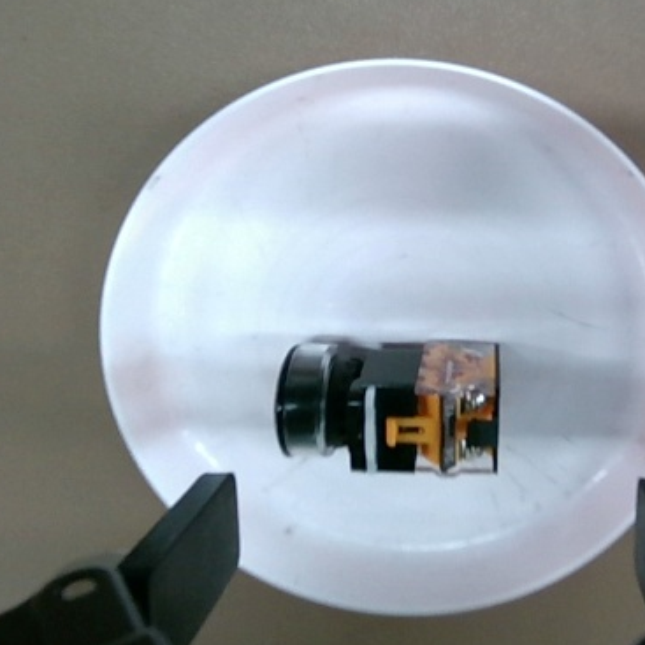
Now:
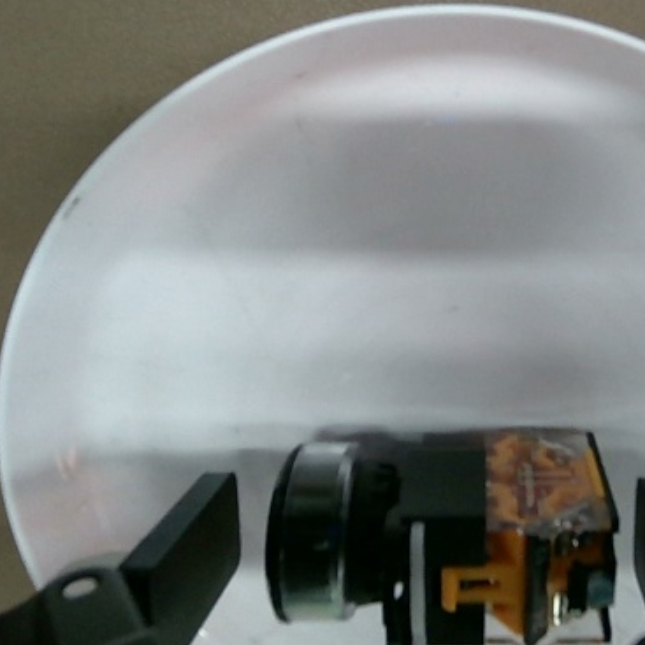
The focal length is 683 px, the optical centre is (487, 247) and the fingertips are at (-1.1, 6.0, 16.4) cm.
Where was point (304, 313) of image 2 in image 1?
[302, 257]
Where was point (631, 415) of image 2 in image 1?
[526, 333]
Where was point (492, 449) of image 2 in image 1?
[428, 351]
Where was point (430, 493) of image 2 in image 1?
[380, 371]
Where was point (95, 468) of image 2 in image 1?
[161, 360]
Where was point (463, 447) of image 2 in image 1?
[408, 350]
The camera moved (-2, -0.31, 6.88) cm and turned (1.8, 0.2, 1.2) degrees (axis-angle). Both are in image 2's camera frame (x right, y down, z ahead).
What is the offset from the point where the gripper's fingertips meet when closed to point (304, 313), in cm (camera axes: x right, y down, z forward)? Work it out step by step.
Same point in image 1: (302, 257)
Lens distortion: small
Without the rotation = (302, 257) rotated by (-1.8, -0.2, -1.2) degrees = (300, 282)
Shift in y = 282 - 313 = -31 px
Pixels from centre = 282 - 247 = 35 px
Depth = (focal length * move down - pixels from centre * move ahead) / shift = (683 * (-0.31) - 35 * 6.88) / (-31) = (-211.73 - 240.8) / (-31) = -452.53 / (-31) = 14.6 cm
Right of the camera = (x - centre x) * depth / focal length = (304 - 487) * 14.6 / 683 = -3.9 cm
Down from the camera = (y - centre y) * depth / focal length = (313 - 247) * 14.6 / 683 = 1.4 cm
Offset = (right, down, depth) - fingertips = (-3.9, 1.4, 14.6) - (-1.1, 6.0, 16.4) = (-2.8, -4.6, -1.8) cm
If I closed now, would that point be between the fingertips? no
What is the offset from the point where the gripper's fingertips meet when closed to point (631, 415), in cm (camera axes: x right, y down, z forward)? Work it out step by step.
Same point in image 1: (526, 333)
Lens distortion: small
Without the rotation = (526, 333) rotated by (-1.8, -0.2, -1.2) degrees = (526, 354)
Shift in x = 526 - 631 = -105 px
Pixels from centre = 526 - 487 = 39 px
Depth = (focal length * move right - pixels from centre * move ahead) / shift = (683 * (-2) - 39 * 6.88) / (-105) = (-1366 - 268.32) / (-105) = -1634.32 / (-105) = 15.6 cm
Right of the camera = (x - centre x) * depth / focal length = (631 - 487) * 15.6 / 683 = 3.3 cm
Down from the camera = (y - centre y) * depth / focal length = (415 - 247) * 15.6 / 683 = 3.8 cm
Offset = (right, down, depth) - fingertips = (3.3, 3.8, 15.6) - (-1.1, 6.0, 16.4) = (4.4, -2.2, -0.8) cm
If I closed now, would that point be between the fingertips? no
